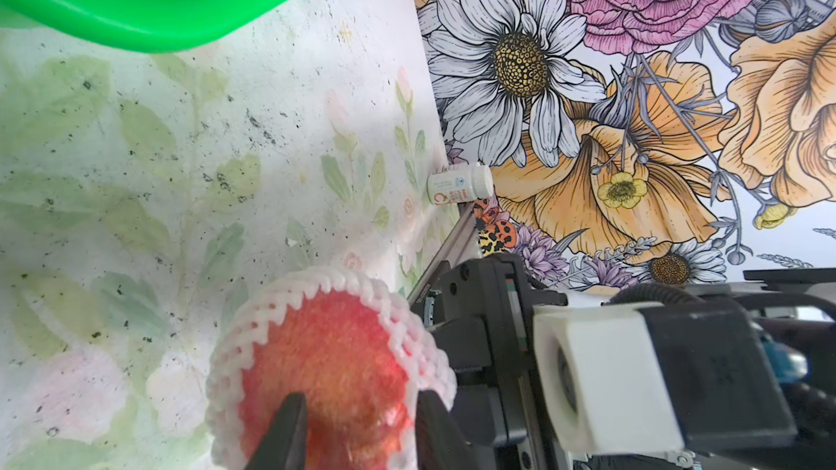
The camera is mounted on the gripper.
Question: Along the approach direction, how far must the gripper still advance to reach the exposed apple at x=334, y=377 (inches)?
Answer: 0.4 in

